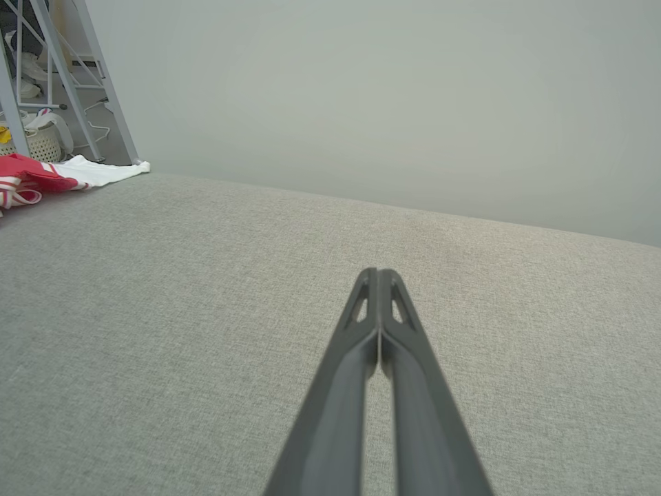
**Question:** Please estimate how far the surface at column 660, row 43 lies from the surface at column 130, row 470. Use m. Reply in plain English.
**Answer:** It comes to 0.653 m.

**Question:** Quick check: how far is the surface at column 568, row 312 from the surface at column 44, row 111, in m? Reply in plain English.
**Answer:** 1.608 m or so.

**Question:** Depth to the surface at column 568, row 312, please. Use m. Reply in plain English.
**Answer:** I'd estimate 0.273 m.

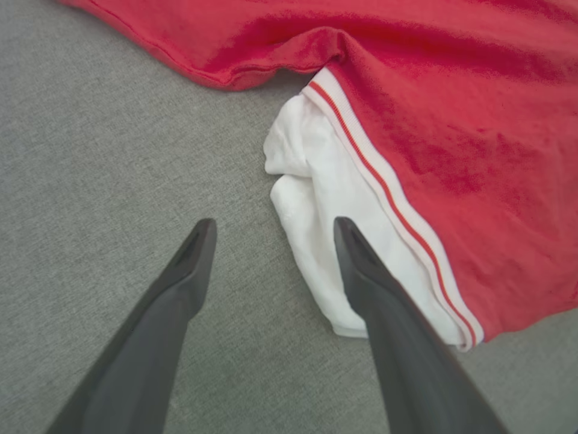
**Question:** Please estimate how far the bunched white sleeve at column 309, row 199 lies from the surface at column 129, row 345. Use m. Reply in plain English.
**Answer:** It comes to 0.106 m.

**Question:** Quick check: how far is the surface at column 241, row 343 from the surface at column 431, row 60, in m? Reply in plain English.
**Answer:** 0.198 m or so.

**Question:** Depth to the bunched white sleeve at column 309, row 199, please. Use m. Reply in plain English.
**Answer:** I'd estimate 0.150 m.

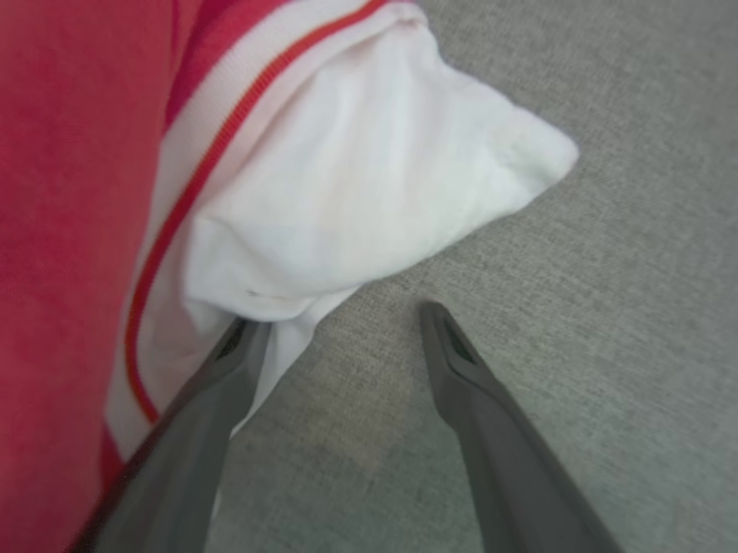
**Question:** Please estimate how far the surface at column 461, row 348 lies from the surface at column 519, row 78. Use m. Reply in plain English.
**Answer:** It comes to 0.076 m.

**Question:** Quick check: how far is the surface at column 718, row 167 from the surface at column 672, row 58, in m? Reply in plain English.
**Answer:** 0.033 m or so.

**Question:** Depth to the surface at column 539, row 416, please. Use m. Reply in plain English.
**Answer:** I'd estimate 0.108 m.

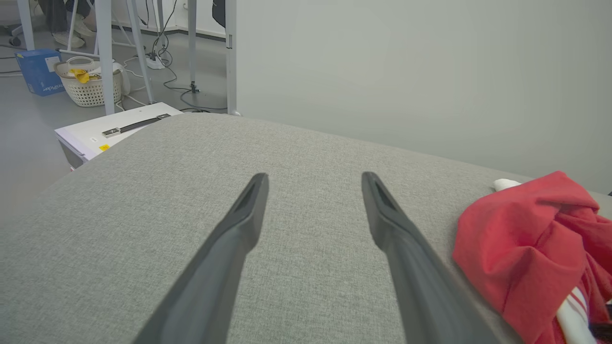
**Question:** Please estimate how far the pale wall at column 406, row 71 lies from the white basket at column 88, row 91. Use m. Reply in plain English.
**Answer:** It comes to 1.156 m.

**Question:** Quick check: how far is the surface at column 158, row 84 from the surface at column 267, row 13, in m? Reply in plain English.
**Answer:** 1.063 m or so.

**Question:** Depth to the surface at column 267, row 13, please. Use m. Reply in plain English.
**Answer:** I'd estimate 0.529 m.

